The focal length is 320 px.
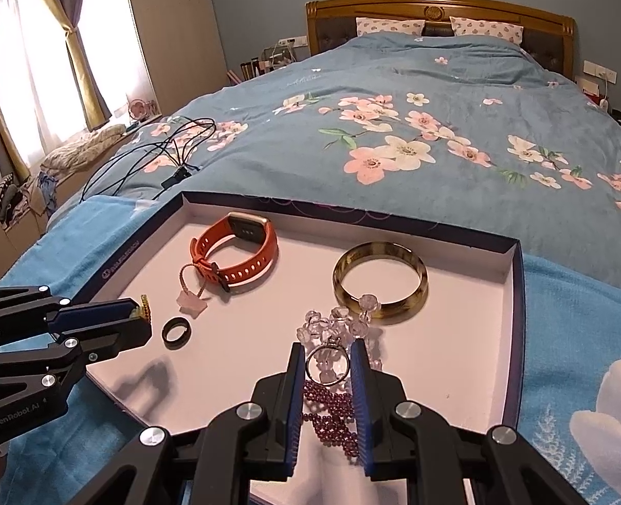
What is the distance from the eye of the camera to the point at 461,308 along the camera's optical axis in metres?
0.178

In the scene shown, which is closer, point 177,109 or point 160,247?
point 160,247

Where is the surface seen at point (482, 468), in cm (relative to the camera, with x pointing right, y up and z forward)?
(4.1, -5.2, 5.5)

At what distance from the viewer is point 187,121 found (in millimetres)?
986

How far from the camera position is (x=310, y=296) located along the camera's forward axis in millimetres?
205

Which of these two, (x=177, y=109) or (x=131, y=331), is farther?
(x=177, y=109)

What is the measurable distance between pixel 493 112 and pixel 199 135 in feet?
2.769

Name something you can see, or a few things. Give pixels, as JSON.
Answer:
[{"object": "black ring", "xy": [176, 329]}, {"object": "purple beaded bracelet", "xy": [330, 415]}, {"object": "silver ring", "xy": [308, 366]}]

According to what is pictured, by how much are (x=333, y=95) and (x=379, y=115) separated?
19.9 cm

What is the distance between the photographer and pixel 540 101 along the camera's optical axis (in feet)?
2.502

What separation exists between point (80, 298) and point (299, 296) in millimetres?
181

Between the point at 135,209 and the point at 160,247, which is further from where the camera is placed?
the point at 135,209

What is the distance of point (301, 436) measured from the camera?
0.138 m

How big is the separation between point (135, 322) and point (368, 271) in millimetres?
151

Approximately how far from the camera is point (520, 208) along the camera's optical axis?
34.9cm

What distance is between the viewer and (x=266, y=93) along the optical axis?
3.308 feet

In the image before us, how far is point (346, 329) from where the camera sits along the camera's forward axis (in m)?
0.175

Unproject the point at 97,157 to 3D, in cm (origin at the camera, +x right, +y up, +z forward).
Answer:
(-145.7, 67.1, 173.3)
